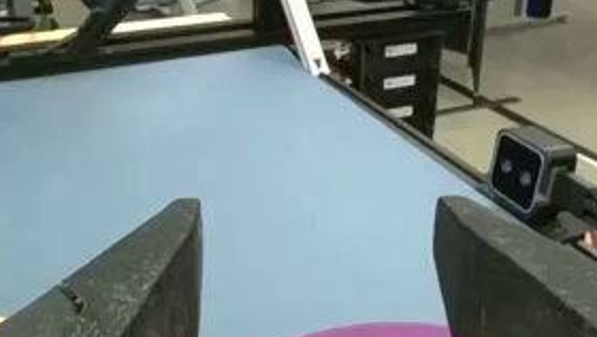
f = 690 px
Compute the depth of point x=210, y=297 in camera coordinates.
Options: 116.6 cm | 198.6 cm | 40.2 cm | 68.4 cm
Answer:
40.2 cm
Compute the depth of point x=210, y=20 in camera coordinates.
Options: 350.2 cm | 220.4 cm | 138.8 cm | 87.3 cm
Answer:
87.3 cm
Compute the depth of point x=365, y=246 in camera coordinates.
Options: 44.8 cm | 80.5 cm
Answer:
44.8 cm
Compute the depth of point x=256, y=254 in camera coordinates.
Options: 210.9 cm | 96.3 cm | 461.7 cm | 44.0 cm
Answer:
44.0 cm
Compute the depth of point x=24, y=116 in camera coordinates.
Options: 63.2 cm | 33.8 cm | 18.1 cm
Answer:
63.2 cm
